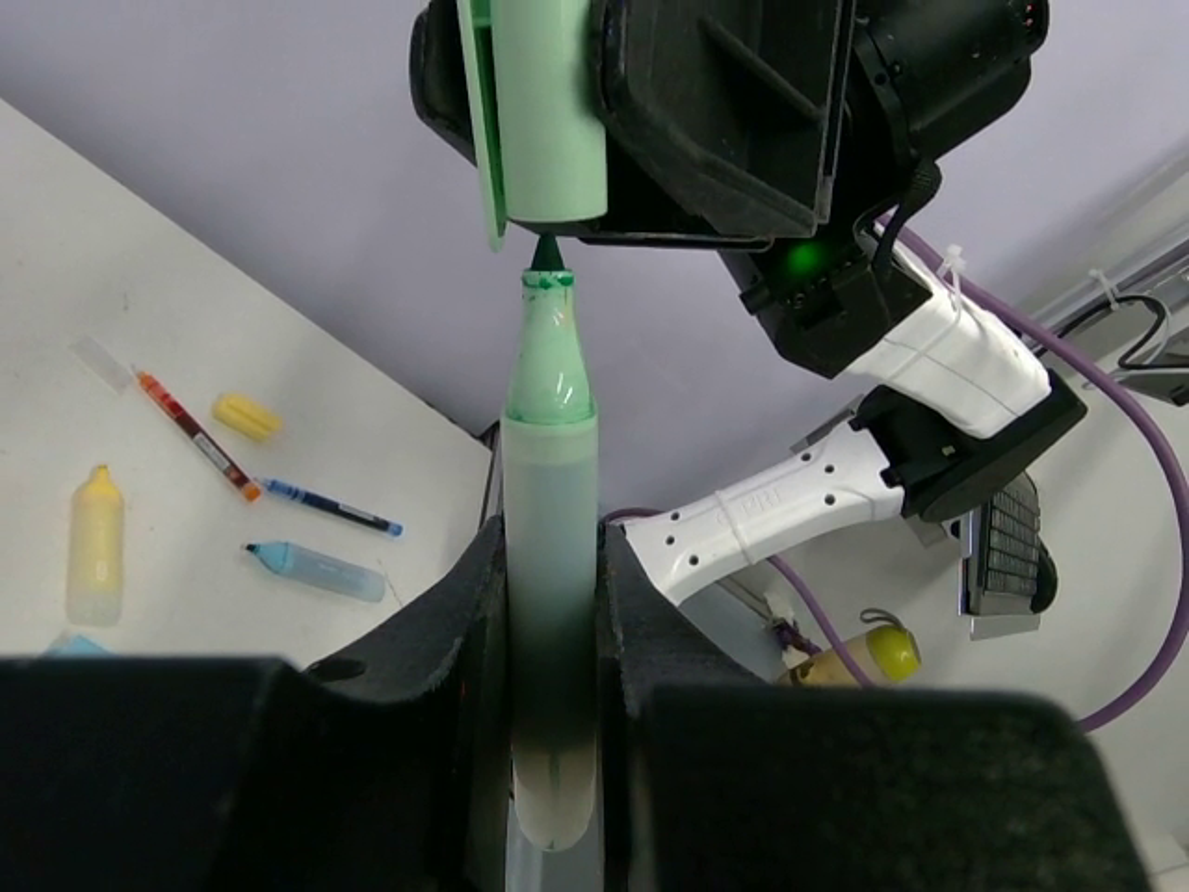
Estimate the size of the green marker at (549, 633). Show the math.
Physical size ~ 10.0 cm
Opposite edges: (549, 236), (549, 850)
Apparent size = 850 - 236 = 614 px
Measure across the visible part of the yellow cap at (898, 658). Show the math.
Physical size ~ 6.1 cm
Opposite edges: (883, 627), (908, 677)
Apparent size = sqrt((908 - 883)**2 + (677 - 627)**2) = 56 px
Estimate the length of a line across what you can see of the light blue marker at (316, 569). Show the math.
Physical size ~ 10.3 cm
Opposite edges: (246, 546), (383, 592)
Apparent size = sqrt((383 - 246)**2 + (592 - 546)**2) = 145 px
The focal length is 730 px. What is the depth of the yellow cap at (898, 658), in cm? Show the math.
Depth = focal length * physical size / apparent size = 730 * 6.1 / 56 = 79.5 cm
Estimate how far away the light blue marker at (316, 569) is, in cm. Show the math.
Depth = focal length * physical size / apparent size = 730 * 10.3 / 145 = 51.9 cm
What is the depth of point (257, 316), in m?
0.624
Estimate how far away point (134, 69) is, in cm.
58.5
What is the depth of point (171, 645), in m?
0.412
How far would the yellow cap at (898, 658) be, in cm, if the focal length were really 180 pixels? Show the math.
Depth = focal length * physical size / apparent size = 180 * 6.1 / 56 = 19.6 cm
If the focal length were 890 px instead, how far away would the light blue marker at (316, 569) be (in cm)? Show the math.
Depth = focal length * physical size / apparent size = 890 * 10.3 / 145 = 63.2 cm
